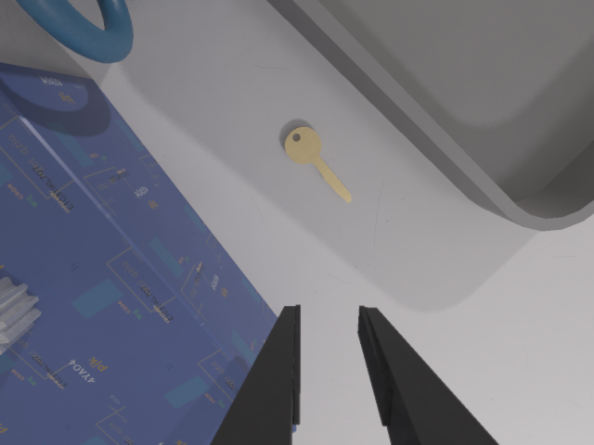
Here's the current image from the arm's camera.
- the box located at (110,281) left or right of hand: left
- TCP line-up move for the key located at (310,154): 0.005 m left; 0.048 m up
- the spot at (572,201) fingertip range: 0.142 m
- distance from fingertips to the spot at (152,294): 0.063 m
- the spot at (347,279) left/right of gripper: right
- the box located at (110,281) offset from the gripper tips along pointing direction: 0.006 m
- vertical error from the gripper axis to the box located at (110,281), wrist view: 0.011 m up
